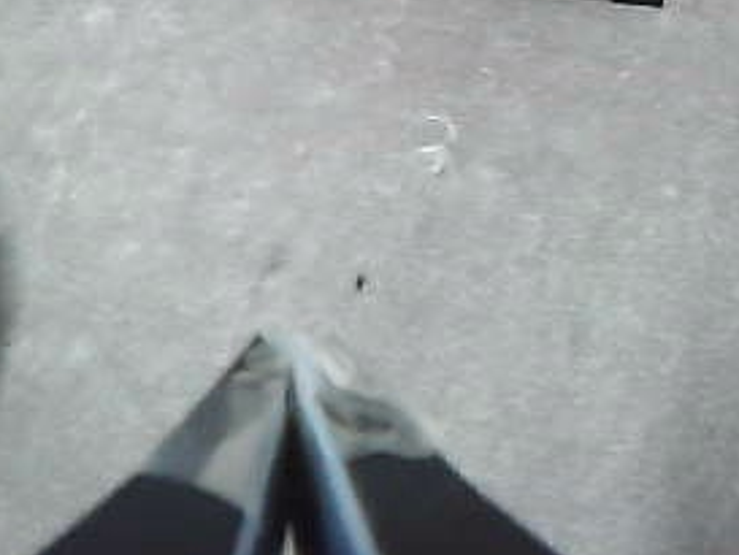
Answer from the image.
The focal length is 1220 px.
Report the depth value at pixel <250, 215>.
13.4 in
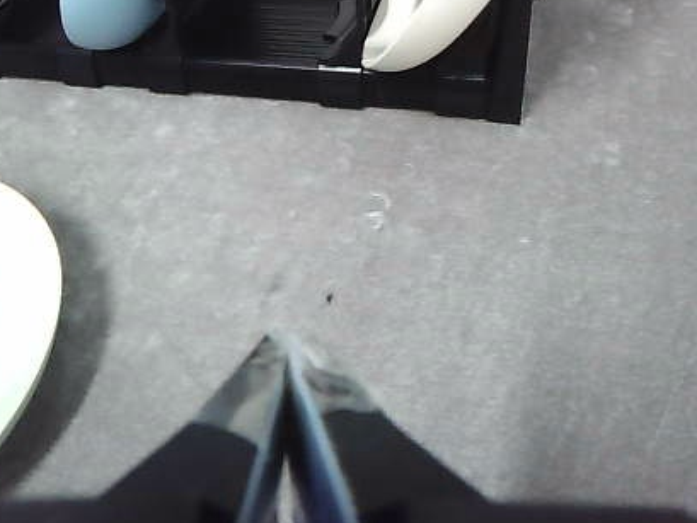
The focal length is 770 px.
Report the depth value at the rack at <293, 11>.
17.5 in
